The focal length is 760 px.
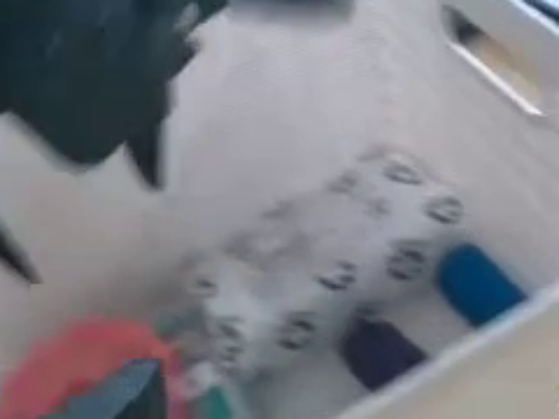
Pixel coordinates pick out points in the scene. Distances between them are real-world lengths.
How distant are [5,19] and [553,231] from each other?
27.5cm

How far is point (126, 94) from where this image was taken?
0.852ft

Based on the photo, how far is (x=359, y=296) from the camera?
46.9 cm

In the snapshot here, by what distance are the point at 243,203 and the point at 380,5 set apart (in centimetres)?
16.4

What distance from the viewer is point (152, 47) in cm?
25.5

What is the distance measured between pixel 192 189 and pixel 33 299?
0.435ft

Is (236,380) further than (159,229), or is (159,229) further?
(159,229)

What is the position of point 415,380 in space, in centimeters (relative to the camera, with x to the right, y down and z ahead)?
(4.2, 5.3, 22.8)

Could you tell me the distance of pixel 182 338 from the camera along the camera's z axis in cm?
47.5

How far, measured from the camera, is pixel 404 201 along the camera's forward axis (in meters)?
0.488

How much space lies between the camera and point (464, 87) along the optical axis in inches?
15.77

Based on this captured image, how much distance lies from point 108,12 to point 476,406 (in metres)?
0.178

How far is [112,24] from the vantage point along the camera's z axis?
0.240 m

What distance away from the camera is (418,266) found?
1.559 ft

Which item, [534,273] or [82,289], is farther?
[82,289]

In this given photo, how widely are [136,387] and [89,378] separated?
1.255 ft

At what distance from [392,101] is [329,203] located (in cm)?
8.1

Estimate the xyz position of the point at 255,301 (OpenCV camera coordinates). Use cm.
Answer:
(-1.5, 5.8, 47.1)

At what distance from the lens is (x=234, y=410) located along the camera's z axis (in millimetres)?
432

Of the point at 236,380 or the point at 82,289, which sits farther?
the point at 82,289

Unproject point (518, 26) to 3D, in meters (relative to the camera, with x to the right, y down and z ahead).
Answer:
(0.101, -0.077, 0.320)
